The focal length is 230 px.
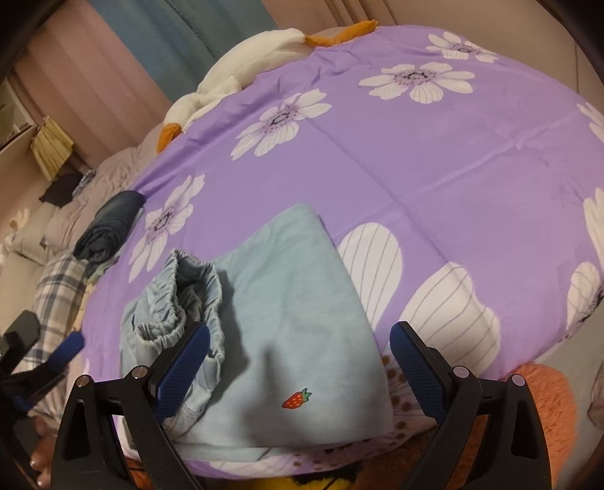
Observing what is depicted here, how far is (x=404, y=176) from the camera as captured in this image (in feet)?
0.63

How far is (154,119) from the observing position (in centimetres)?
104.7

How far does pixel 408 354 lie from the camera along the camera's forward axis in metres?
0.09

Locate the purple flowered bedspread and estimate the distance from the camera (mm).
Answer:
[415, 158], 198 mm

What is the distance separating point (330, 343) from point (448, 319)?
0.08 meters

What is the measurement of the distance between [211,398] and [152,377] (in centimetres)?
11.2

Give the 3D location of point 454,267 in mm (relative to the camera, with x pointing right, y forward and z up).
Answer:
(102, 131, -5)

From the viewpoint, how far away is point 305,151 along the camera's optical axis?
298mm

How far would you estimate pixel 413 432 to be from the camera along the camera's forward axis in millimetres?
94

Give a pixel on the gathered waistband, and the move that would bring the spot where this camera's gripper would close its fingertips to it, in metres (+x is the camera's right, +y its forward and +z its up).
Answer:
(189, 298), offset (-0.096, 0.051, 0.004)

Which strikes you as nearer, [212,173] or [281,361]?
[281,361]

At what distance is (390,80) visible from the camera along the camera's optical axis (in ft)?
1.07

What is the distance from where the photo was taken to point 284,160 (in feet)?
1.02

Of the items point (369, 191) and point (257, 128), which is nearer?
point (369, 191)

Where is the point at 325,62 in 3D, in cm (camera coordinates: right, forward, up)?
(6.5, 45.9, 53.4)

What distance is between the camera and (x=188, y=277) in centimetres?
18.5

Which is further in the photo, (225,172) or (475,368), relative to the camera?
(225,172)

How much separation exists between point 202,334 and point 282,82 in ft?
2.06

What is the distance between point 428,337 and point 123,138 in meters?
1.76
